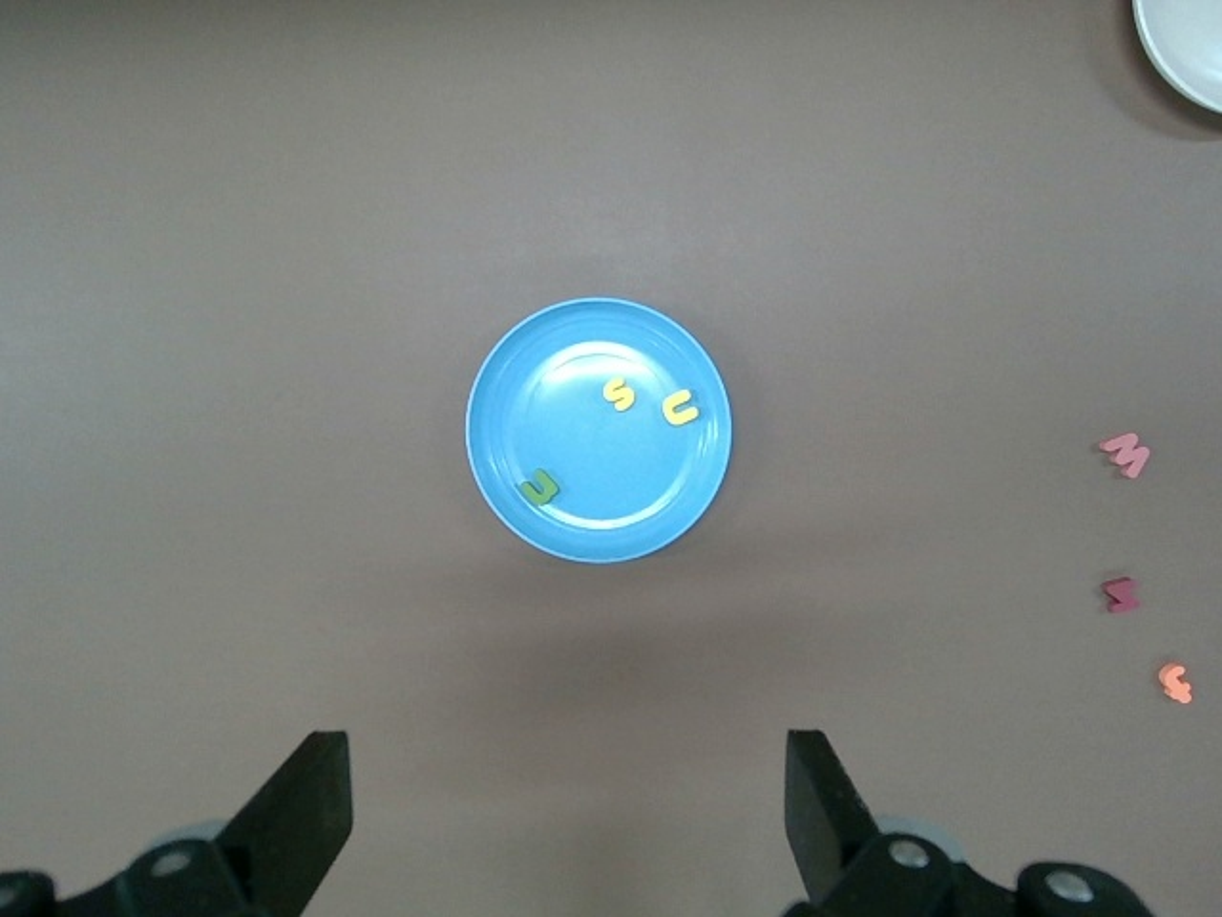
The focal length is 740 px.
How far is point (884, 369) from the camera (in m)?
0.565
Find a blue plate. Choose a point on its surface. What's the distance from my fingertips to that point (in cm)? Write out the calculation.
Where the fingertips would meet: pixel (570, 746), depth ≈ 16.4 cm
Blue plate: pixel (600, 402), depth ≈ 56.9 cm
Forward = object depth - fingertip depth = 56.9 - 16.4 = 40.5 cm
Right of the fingertips ≈ -0.2 cm
Down from the fingertips ≈ -11.2 cm
Straight-line distance = √(forward² + right² + down²) = √(40.5² + (-0.2)² + (-11.2)²) = 42.0 cm
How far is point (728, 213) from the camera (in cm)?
55.7
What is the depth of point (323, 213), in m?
0.567
